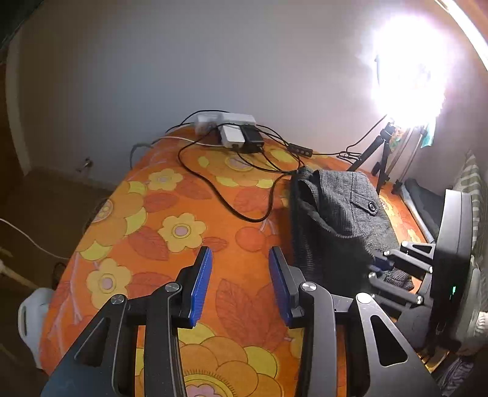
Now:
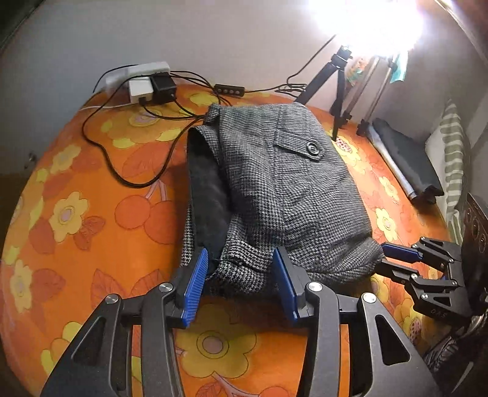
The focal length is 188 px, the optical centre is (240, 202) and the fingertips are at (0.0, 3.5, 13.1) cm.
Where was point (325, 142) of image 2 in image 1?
[379, 202]
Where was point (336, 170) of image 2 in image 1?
[384, 223]
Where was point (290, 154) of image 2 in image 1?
[359, 209]
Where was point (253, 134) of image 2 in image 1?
[339, 192]
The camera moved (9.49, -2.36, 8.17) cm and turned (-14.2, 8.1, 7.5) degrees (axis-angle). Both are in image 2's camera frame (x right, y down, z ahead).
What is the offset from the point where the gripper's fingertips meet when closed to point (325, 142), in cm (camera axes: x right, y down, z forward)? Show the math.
Same point in image 1: (379, 202)
Lens distortion: too large to triangulate
Depth ≈ 21.8 cm
Right of the camera ≈ 11.2 cm
Down from the camera ≈ -7.8 cm
Offset = (right, down, depth) - fingertips = (11.2, -7.8, 21.8) - (0.0, 3.5, 13.1) = (11.2, -11.3, 8.7) cm
Would closing now pinch that exact spot? no
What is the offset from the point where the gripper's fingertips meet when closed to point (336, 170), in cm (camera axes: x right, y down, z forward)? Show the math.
Same point in image 1: (384, 223)
Lens distortion: too large to triangulate
Depth ≈ 19.9 cm
Right of the camera ≈ 11.4 cm
Down from the camera ≈ -3.7 cm
Offset = (right, down, depth) - fingertips = (11.4, -3.7, 19.9) - (0.0, 3.5, 13.1) = (11.4, -7.2, 6.8) cm
Would closing now pinch that exact spot? no
